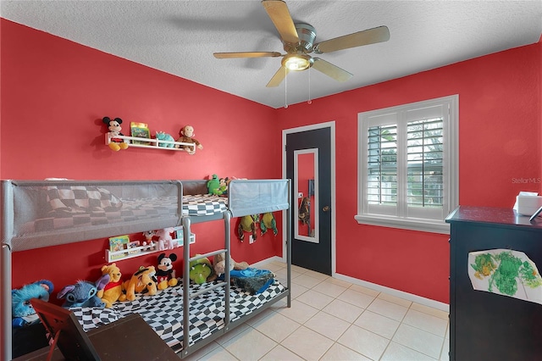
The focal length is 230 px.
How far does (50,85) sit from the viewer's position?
6.23 ft

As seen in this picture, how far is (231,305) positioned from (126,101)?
2228mm

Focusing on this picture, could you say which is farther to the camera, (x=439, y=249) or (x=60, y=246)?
(x=439, y=249)

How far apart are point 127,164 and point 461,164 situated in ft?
10.9

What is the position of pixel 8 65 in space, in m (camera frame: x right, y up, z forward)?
(-1.95, 0.85, 1.72)

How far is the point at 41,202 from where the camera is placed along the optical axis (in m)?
1.20

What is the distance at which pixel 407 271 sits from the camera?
268 cm

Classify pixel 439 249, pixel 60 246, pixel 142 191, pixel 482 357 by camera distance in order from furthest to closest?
1. pixel 439 249
2. pixel 60 246
3. pixel 142 191
4. pixel 482 357

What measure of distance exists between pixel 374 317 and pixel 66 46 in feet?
12.4

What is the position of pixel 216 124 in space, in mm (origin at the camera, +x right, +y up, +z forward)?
(-728, 740, 3105)

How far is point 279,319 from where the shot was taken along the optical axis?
2.35 m

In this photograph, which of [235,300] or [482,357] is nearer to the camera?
[482,357]

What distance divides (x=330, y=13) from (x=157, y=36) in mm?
1378

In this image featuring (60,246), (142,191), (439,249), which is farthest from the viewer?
(439,249)

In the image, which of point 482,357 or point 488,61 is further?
point 488,61

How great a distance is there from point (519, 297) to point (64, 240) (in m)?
2.21

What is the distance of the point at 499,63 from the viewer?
7.02 ft

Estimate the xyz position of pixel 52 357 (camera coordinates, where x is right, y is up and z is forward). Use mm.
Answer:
(-596, -481, 634)

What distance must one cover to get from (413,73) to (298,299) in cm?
288

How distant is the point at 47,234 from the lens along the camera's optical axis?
122 cm

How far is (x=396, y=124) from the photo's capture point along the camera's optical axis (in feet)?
8.91

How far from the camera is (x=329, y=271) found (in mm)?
3326

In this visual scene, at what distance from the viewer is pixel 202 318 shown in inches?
76.7
